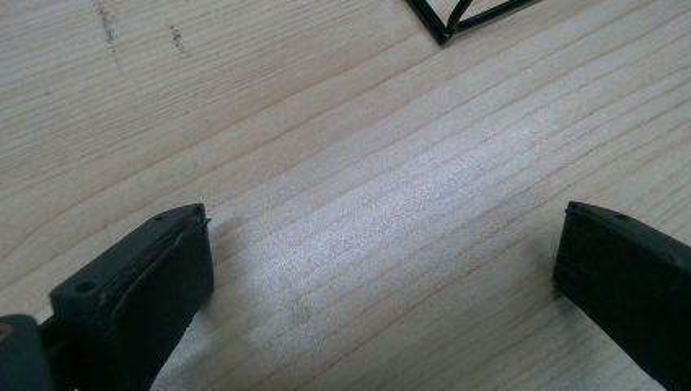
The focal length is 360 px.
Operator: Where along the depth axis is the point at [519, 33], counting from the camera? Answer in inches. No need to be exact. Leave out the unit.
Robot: 5
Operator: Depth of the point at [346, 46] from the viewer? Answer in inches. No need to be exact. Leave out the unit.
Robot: 5
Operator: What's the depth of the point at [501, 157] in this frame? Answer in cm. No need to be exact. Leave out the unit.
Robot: 11
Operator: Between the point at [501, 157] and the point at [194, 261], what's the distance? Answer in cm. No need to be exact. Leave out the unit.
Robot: 9
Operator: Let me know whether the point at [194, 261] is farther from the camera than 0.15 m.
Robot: No
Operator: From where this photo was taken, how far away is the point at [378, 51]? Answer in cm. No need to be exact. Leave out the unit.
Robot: 12
